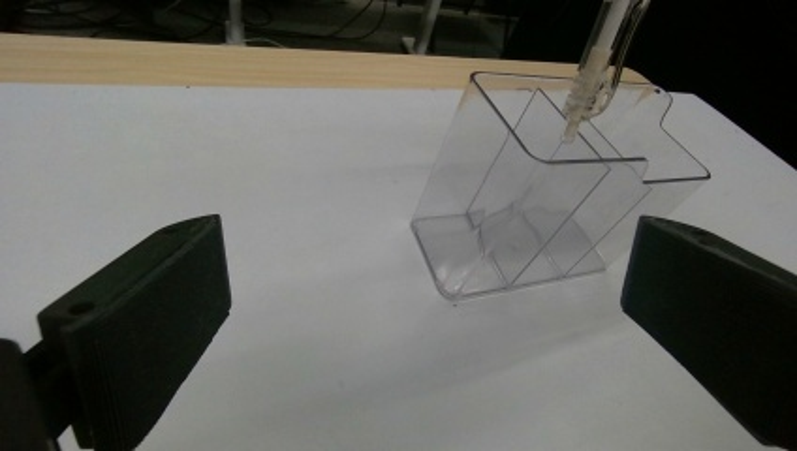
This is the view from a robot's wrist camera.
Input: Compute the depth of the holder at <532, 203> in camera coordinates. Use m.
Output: approx. 0.170 metres
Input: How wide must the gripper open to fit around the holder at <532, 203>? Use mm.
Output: approx. 144 millimetres
